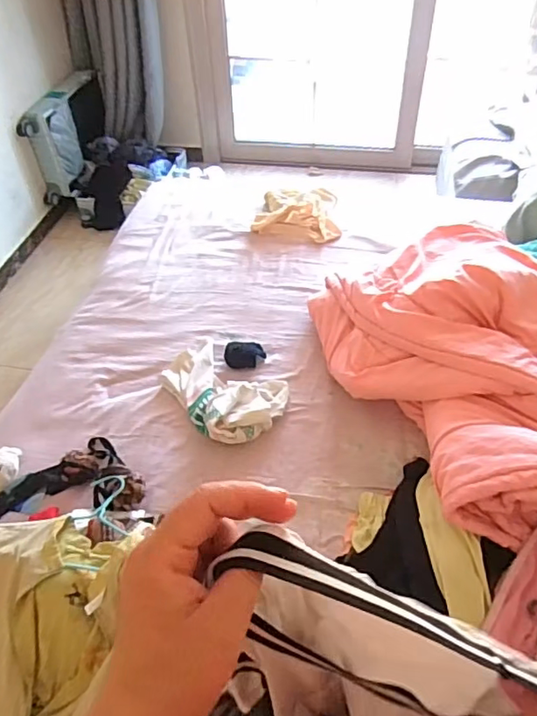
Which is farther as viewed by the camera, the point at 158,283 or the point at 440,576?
the point at 158,283

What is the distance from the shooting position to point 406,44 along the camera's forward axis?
2.28m

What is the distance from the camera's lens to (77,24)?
228.6 centimetres

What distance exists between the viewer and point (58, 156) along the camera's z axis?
225.2cm

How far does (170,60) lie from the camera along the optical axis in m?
2.36

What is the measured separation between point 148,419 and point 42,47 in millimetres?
1777

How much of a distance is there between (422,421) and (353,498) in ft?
0.69

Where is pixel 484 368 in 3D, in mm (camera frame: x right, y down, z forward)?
(395, 20, 1015)

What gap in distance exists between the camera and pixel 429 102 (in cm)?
240.1

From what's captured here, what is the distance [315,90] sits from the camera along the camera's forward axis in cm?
249.8

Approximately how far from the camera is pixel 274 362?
1271 mm

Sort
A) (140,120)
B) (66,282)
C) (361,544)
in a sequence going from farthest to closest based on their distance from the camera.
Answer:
(140,120) → (66,282) → (361,544)

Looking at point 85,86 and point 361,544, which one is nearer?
point 361,544

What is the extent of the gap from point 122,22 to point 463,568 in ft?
7.50

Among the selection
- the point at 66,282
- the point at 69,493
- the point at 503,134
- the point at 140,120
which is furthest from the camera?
the point at 140,120

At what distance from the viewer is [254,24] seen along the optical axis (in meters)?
2.32

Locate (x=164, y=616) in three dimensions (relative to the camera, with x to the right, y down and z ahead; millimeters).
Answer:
(-49, 122, 261)

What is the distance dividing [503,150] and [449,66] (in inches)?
23.38

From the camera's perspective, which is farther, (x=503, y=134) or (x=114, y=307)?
(x=503, y=134)

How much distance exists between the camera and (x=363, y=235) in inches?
63.86

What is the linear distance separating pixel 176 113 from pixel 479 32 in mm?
1317

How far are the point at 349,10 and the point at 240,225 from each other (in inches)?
49.30

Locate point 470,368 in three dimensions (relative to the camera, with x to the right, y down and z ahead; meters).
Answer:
(0.372, 0.019, 1.025)
